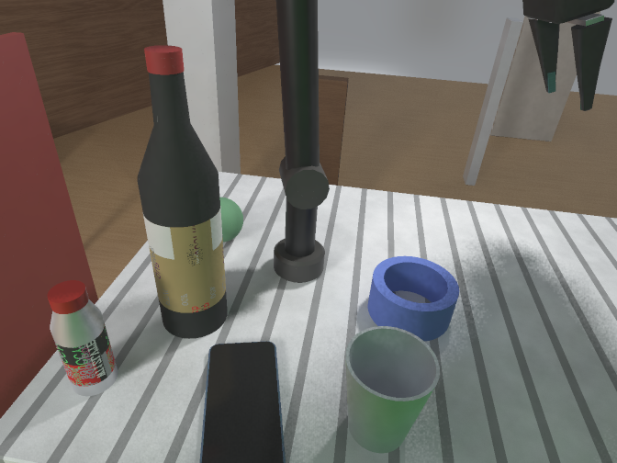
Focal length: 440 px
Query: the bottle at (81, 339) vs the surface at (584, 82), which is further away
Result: the surface at (584, 82)
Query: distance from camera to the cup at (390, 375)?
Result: 41.6 centimeters
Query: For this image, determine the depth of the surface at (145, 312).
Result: 52.2 centimeters
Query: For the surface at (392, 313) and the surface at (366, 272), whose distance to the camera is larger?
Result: the surface at (366, 272)
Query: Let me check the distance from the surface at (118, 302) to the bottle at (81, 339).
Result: 15.2 centimeters
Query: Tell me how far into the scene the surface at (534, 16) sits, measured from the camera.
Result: 49.8 centimeters
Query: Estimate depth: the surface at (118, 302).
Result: 53.3 centimeters
